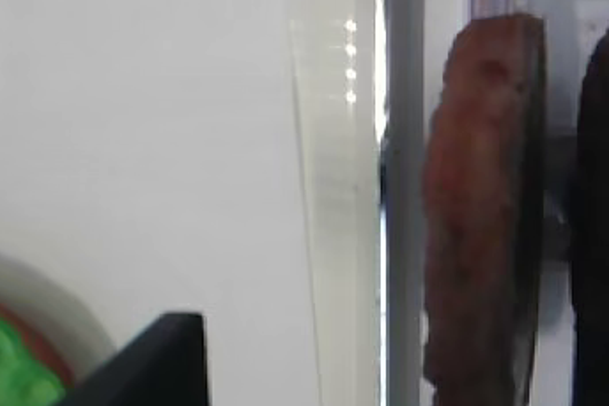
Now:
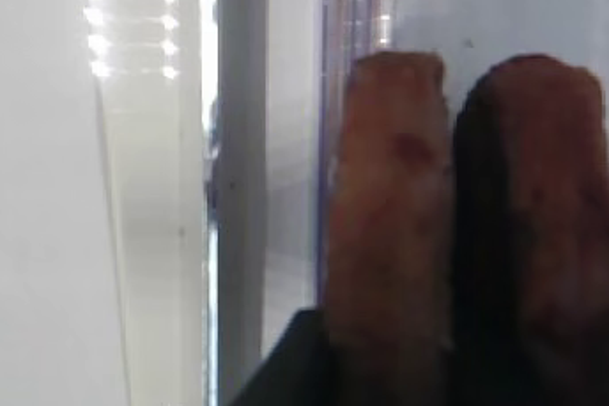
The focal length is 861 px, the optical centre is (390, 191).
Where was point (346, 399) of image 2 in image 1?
moved
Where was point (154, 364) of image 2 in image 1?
[335, 302]
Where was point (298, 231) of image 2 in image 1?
hidden
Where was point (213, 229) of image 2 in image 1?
[381, 189]
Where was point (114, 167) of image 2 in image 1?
[305, 139]
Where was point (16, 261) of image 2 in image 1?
[231, 215]
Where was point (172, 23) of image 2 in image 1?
[350, 22]
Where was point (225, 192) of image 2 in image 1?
[391, 161]
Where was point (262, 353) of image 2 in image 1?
[422, 294]
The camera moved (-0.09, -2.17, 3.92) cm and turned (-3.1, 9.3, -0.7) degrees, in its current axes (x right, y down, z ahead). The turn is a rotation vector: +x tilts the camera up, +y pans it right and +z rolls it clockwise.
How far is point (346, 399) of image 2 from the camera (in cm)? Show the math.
Match in image 1: it moved, so can't triangulate
Depth by eye ≈ 10.3 cm
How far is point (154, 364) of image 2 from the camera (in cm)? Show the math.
Match in image 1: (335, 302)
Lens distortion: small
Corrected for the turn = (335, 302) rotated by (3.1, -9.3, 0.7) degrees = (192, 255)
Parallax in y = 255 - 364 = -109 px
Pixels from centre = 255 - 191 = 64 px
Depth = (focal length · move down - pixels from centre · move ahead) / parallax = (861 · (-2.17) - 64 · 3.92) / (-109) = (-1868.37 - 250.88) / (-109) = -2119.25 / (-109) = 19.4 cm
